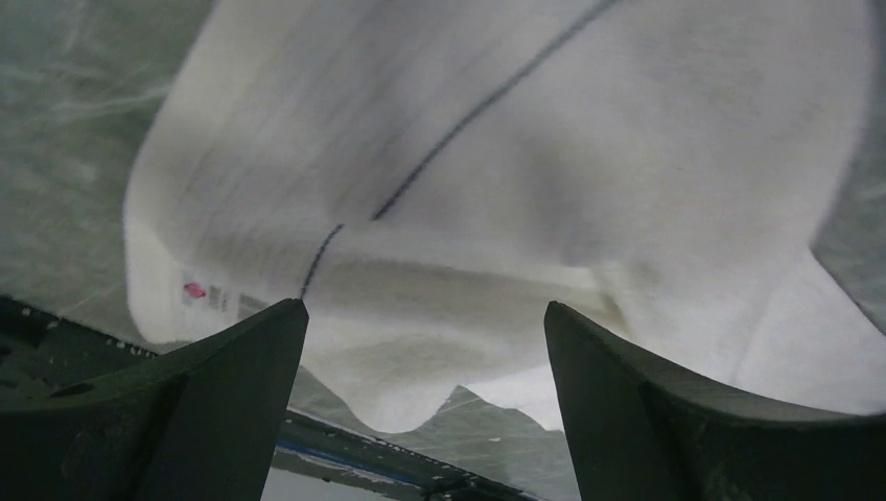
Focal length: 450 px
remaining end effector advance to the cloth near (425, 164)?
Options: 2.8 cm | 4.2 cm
4.2 cm
